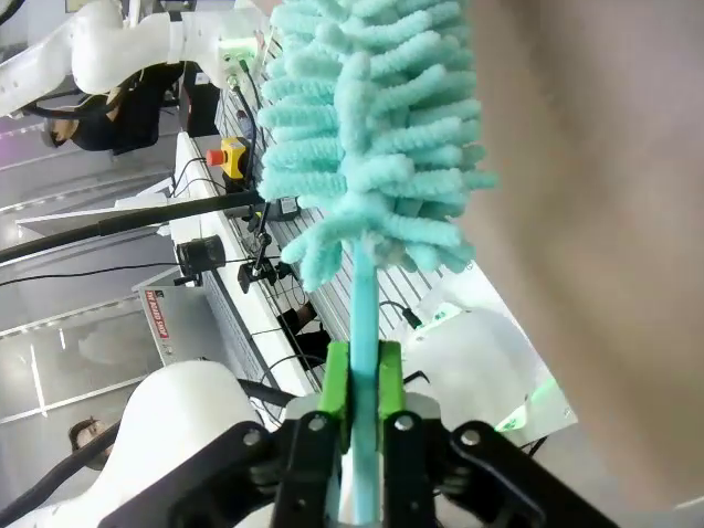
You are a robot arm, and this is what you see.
| the surface at 501,286 farther than the surface at 392,27 by | 164 millimetres. |
| the surface at 414,48 depth | 109 millimetres. |
| front-most of the surface at 41,408, the surface at 422,101 | The surface at 422,101. |
| the surface at 460,40 depth | 118 millimetres. |
| depth at the surface at 374,166 | 113 millimetres. |
